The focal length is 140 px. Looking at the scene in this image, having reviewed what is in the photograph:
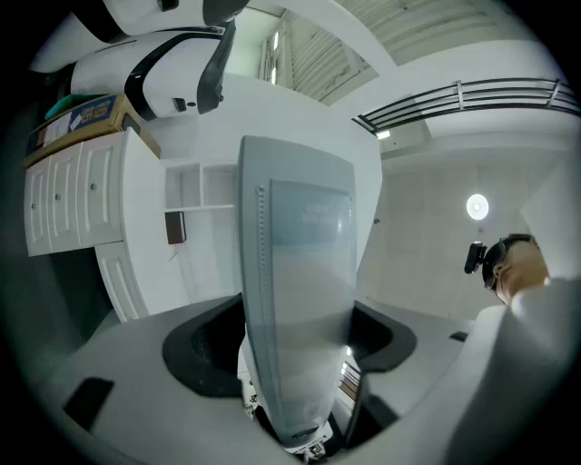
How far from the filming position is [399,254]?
113.44 inches

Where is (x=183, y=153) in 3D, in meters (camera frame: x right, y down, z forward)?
(-0.788, -0.563, 0.768)

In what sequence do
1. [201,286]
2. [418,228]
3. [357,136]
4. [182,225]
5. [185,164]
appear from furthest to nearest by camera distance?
[418,228], [357,136], [201,286], [182,225], [185,164]

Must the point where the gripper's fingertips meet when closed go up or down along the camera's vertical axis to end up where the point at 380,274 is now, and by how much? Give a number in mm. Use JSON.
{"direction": "down", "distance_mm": 1158}

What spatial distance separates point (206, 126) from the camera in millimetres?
810

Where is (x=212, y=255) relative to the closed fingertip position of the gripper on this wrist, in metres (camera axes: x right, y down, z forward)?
(-0.621, 0.141, 0.861)

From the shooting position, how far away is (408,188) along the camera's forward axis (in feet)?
8.635

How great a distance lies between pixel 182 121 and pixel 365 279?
4.541m

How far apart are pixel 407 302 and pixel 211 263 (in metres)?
4.097

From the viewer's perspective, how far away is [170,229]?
0.716 m

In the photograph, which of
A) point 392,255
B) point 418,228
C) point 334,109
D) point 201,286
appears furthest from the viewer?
point 392,255

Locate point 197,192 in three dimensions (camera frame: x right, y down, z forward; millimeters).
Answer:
(-700, -288, 881)

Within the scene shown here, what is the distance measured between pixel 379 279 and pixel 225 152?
14.078 feet

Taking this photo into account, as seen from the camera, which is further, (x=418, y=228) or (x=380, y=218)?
(x=380, y=218)

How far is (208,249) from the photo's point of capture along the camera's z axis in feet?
3.120

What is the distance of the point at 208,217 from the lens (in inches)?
36.65

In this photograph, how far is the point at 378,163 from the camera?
6.730ft

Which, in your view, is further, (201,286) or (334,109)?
(334,109)

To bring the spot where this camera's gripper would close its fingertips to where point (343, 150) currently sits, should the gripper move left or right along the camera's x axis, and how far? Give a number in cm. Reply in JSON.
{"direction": "right", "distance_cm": 66.4}

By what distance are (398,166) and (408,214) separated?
1.250 m

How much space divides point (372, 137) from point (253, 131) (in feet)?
6.935

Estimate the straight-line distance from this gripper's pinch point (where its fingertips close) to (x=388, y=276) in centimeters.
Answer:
411.0

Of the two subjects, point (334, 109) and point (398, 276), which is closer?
point (334, 109)

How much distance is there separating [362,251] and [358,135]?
5.957ft

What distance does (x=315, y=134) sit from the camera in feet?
4.313

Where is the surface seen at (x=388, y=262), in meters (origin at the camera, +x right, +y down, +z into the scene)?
(2.559, 0.825, 3.116)

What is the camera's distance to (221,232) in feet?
3.255
